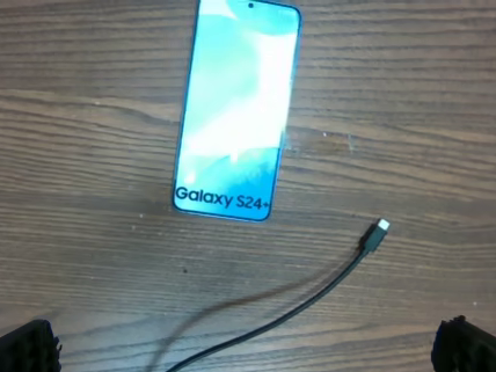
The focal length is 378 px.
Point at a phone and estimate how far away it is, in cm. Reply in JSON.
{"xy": [238, 110], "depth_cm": 27.4}
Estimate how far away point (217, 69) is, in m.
0.27
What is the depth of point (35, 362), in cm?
8.6
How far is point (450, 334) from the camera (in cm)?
8.8
